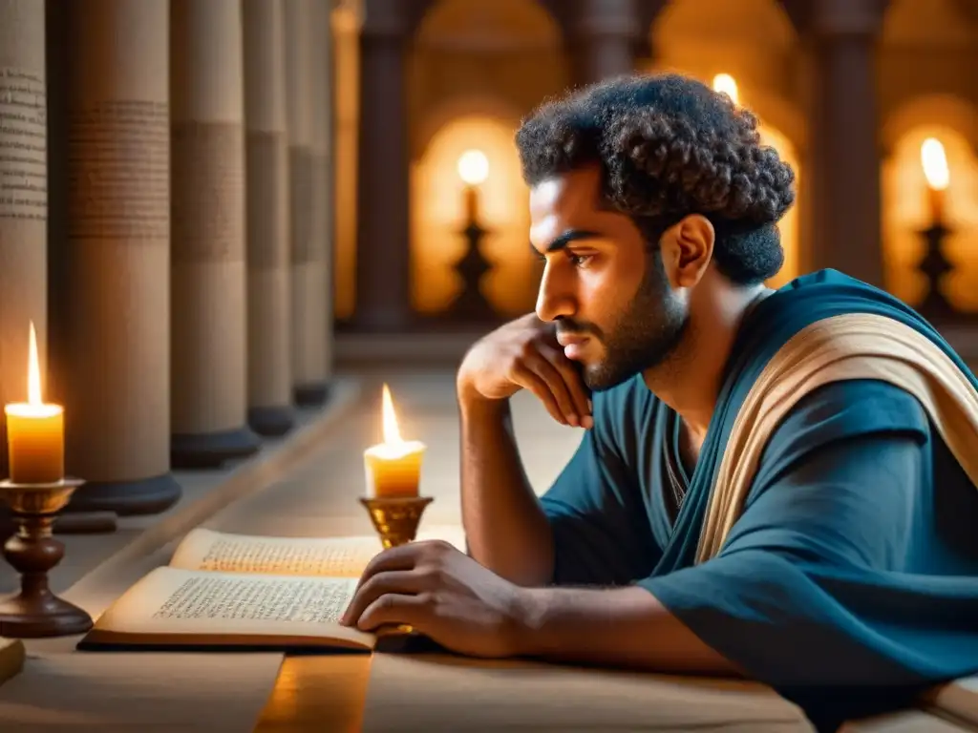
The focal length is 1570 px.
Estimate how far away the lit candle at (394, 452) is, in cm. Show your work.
Edges: (387, 385), (372, 498)
Actual size ≈ 24.1 cm
Apparent size = √((387 − 372)² + (498 − 385)²) = 114 px
Distance from the camera = focal length × actual size ÷ apparent size = 1570 × 24.1 ÷ 114 = 331.9 cm
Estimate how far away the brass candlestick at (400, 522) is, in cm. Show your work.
Edges: (359, 500), (433, 500)
Actual size ≈ 15.6 cm
Apparent size = 433 − 359 = 74 px
Distance from the camera = focal length × actual size ÷ apparent size = 1570 × 15.6 ÷ 74 = 331.0 cm
